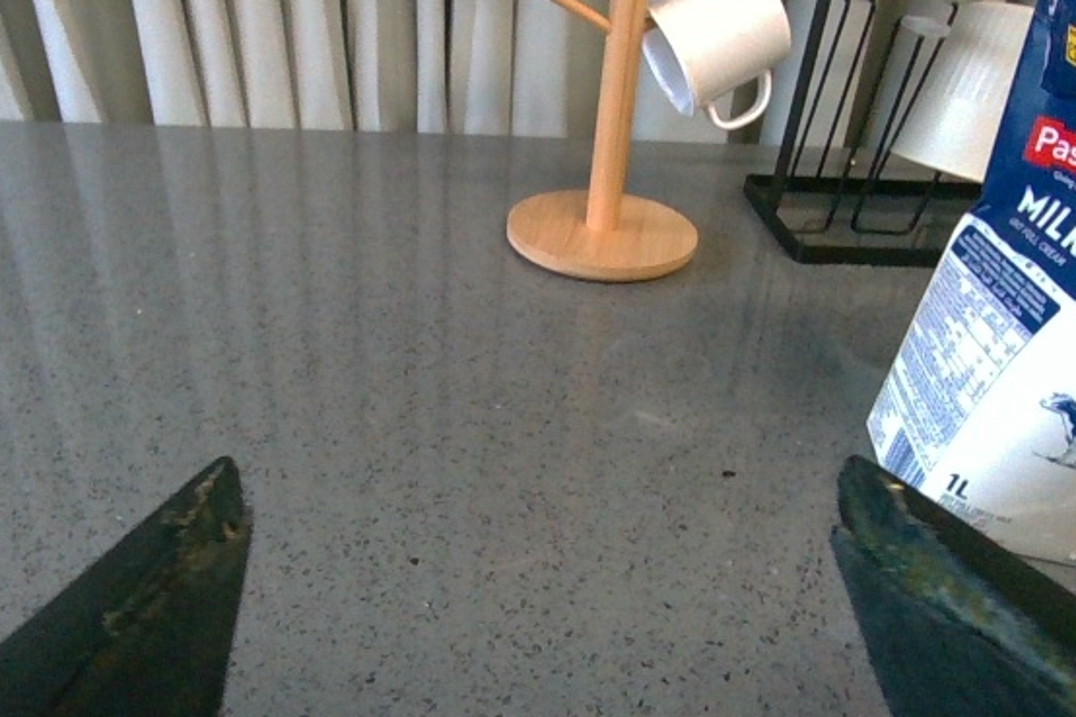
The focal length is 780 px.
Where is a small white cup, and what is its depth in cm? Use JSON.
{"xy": [719, 39], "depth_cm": 44.1}
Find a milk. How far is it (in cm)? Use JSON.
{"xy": [1001, 315], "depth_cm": 26.7}
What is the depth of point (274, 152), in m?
0.67
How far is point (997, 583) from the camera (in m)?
0.07
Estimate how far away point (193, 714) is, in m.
0.08
